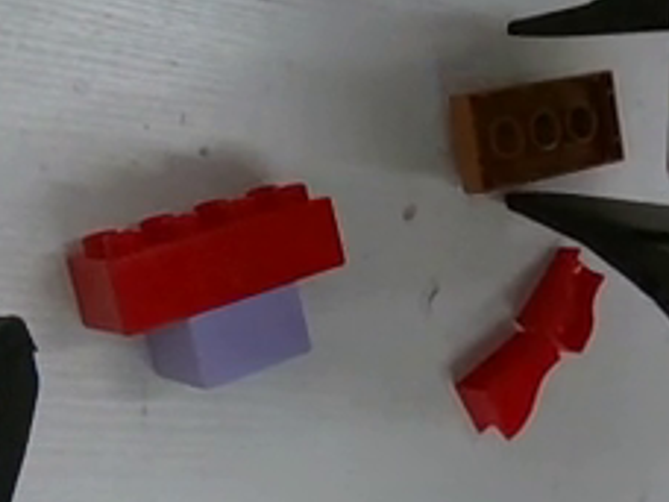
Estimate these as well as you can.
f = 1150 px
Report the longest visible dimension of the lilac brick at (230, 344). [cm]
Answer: 4.1 centimeters
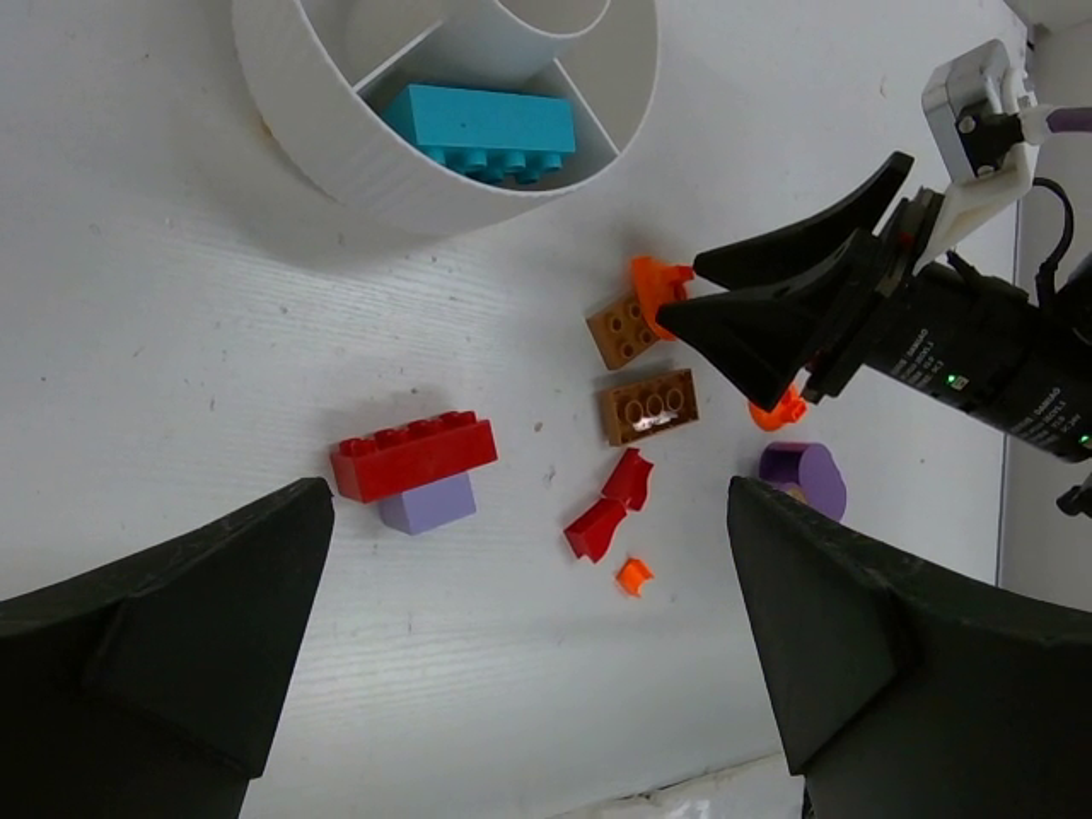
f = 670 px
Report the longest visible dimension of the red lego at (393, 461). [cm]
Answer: 6.9 centimeters
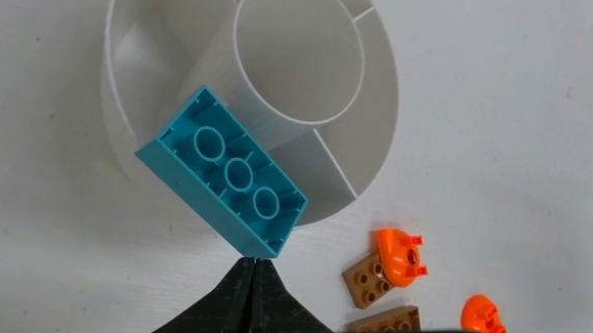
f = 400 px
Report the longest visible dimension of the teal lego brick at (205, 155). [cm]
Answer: 6.1 centimeters
